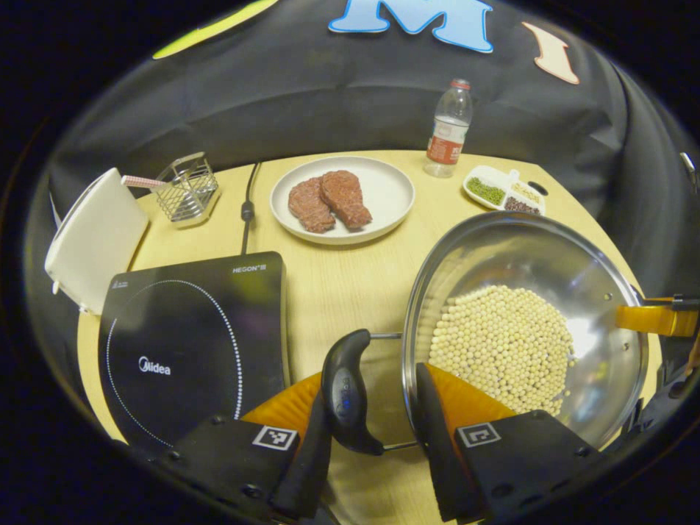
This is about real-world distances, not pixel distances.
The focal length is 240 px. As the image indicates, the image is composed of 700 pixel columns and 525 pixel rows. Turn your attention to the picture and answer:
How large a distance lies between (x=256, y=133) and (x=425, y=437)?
1.816ft

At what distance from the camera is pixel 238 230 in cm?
32.4

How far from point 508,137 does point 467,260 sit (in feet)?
1.740

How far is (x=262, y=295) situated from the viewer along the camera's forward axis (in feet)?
0.659

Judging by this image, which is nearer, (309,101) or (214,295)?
(214,295)

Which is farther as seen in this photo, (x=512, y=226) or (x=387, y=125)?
(x=387, y=125)

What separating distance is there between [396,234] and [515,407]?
27.7cm

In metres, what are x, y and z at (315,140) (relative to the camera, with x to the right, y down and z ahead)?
(-0.079, -0.294, 0.438)

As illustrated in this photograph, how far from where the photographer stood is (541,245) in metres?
0.191

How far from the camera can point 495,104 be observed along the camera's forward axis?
1.122 feet

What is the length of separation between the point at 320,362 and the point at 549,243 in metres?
0.281

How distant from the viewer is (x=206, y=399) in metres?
0.136

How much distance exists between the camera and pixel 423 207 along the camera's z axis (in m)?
0.350

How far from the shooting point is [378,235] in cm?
29.4

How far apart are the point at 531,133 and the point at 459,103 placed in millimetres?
345

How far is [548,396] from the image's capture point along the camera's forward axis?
13.1 centimetres

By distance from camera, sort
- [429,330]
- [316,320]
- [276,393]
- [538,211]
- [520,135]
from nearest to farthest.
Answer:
[276,393], [429,330], [316,320], [538,211], [520,135]

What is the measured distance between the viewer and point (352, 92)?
340 mm

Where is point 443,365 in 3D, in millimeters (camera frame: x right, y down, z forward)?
(76, 98, 168)

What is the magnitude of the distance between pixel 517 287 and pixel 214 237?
0.416 m

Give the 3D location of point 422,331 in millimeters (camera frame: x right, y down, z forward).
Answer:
(55, 61, 168)

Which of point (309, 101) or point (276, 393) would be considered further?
point (309, 101)

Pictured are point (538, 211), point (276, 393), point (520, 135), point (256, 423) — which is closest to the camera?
point (256, 423)
